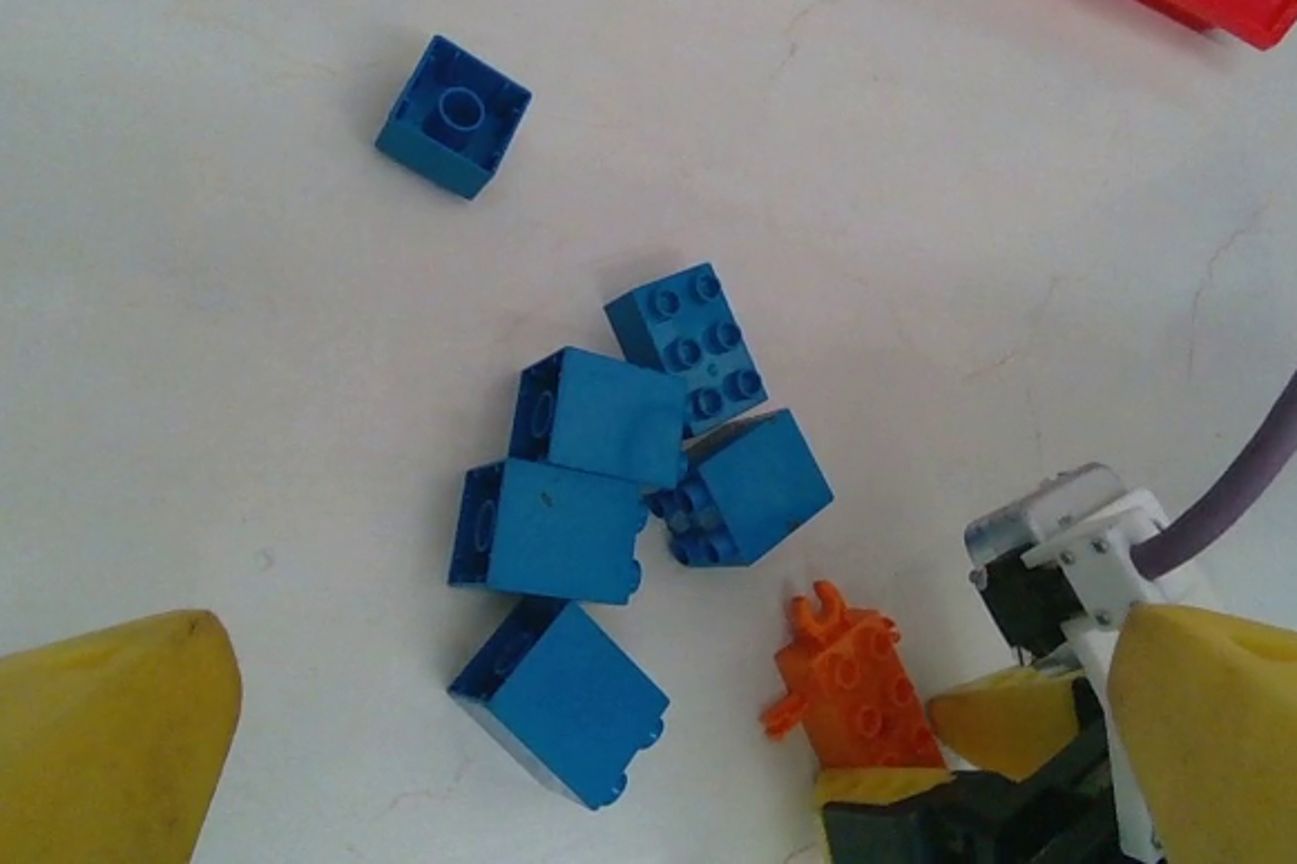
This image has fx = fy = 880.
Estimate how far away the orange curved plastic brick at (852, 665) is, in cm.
25.4
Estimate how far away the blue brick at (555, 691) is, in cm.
22.0
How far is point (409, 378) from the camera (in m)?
0.24
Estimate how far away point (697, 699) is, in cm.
26.0
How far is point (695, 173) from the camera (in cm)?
30.8
